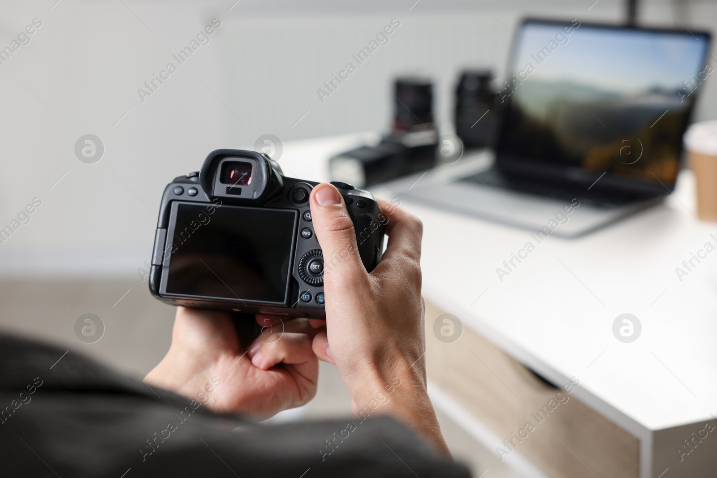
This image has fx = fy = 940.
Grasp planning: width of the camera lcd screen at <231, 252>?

~72 millimetres.

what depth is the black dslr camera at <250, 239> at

~558 millimetres.

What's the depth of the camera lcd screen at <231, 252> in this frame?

~558 millimetres.

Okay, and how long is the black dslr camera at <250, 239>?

~134 millimetres.

